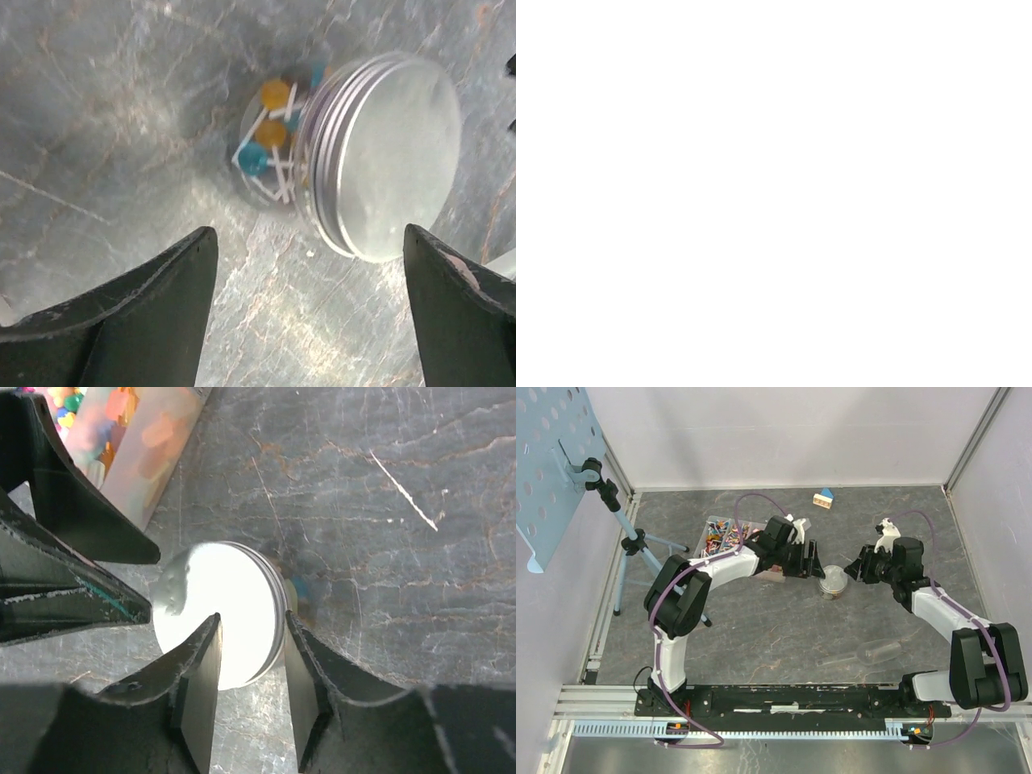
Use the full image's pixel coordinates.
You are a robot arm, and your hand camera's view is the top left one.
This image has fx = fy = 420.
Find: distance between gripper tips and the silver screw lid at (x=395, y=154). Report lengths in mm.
44 millimetres.
